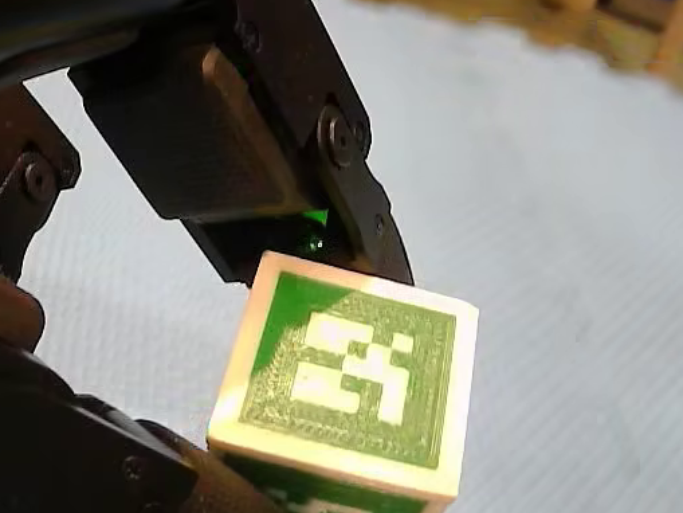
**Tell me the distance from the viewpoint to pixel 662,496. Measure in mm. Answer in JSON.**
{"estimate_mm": 268}

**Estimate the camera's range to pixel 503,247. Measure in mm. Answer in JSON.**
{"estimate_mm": 358}

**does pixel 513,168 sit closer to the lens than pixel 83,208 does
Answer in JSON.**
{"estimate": false}

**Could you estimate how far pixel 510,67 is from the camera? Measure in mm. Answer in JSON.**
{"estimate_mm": 522}

